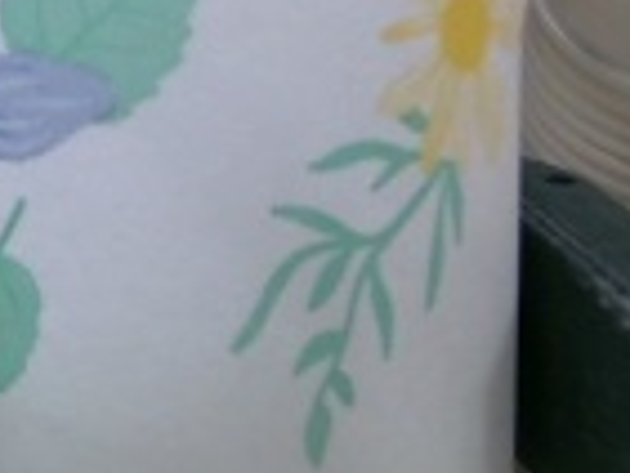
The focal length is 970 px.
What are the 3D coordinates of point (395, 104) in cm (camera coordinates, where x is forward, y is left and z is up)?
(6.0, -0.5, 0.8)

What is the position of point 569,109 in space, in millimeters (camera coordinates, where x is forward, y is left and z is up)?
(213, -50, 27)

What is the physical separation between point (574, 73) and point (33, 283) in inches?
6.57

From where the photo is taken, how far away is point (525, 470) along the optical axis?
0.09m

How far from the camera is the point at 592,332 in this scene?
0.08 meters

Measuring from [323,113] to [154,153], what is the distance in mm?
10

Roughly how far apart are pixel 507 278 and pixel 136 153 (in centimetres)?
3.0

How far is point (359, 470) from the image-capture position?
0.07 meters

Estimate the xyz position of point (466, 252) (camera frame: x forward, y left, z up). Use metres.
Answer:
(0.068, -0.009, -0.001)

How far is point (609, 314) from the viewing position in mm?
74

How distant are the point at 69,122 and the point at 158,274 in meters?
0.01

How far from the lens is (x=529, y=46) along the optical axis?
221 millimetres

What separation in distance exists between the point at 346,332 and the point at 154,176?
0.02 meters

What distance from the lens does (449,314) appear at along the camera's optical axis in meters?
0.07

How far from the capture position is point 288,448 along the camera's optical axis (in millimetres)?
63

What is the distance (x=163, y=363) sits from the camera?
0.195 feet

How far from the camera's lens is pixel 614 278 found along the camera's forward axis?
0.08 metres

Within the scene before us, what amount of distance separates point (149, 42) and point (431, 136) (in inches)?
0.74
